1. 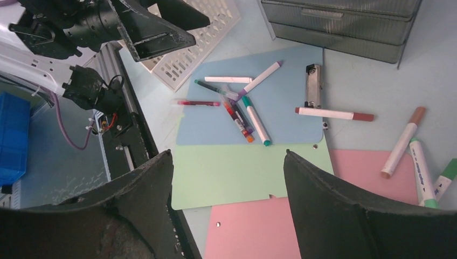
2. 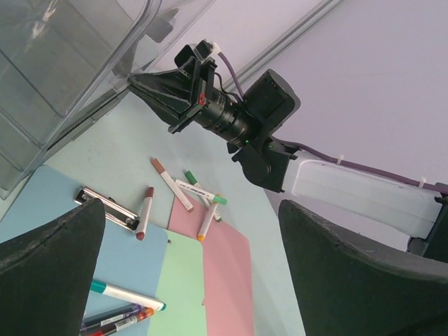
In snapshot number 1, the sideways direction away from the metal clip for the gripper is left.
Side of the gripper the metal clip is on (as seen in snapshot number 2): left
